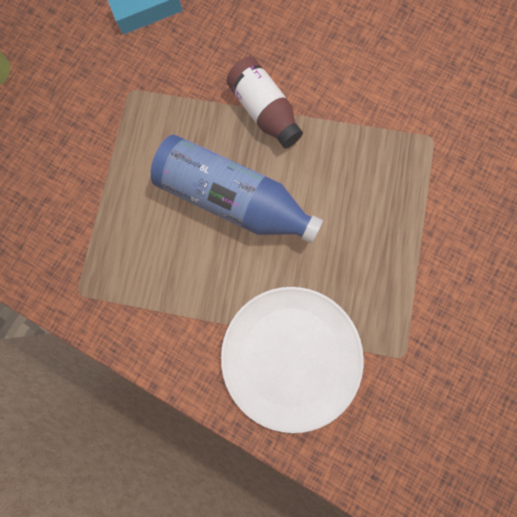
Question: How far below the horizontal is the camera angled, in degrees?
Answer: 82°

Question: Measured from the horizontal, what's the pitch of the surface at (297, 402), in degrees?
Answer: 1°

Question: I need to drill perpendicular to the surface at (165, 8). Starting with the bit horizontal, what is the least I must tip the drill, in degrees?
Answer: 0°

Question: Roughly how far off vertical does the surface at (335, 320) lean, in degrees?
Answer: 71°

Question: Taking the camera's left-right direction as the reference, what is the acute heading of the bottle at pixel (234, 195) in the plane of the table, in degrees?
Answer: 26°

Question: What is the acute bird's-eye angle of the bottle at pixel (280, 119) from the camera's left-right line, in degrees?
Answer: 55°

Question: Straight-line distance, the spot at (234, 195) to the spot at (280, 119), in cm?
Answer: 11.5 cm

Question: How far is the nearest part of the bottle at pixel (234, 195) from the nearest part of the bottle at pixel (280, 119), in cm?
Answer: 4.8 cm

